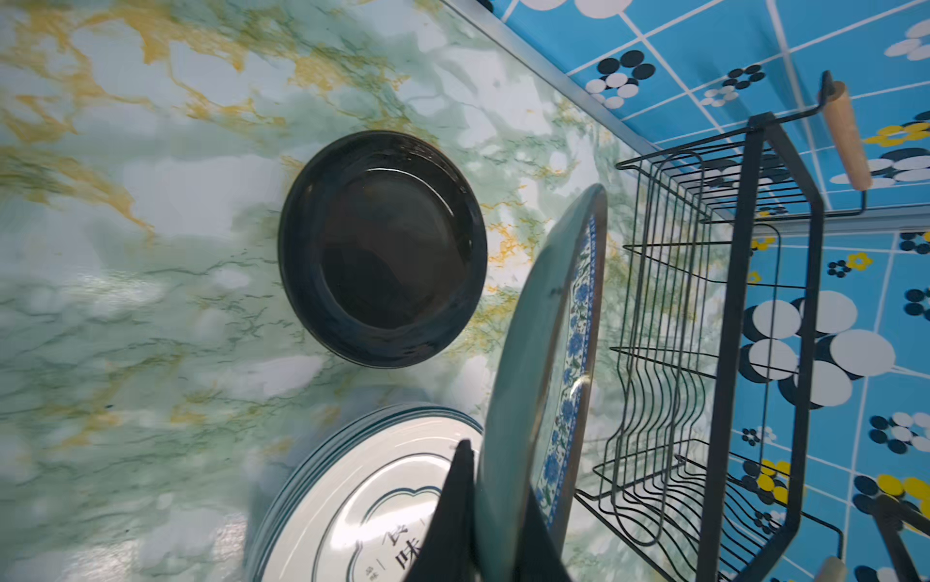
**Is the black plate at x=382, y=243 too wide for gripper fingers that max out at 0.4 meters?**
no

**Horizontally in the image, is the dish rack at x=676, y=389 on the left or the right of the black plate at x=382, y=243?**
right

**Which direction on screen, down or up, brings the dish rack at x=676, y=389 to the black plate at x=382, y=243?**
up

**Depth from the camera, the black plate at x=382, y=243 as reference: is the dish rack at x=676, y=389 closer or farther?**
farther

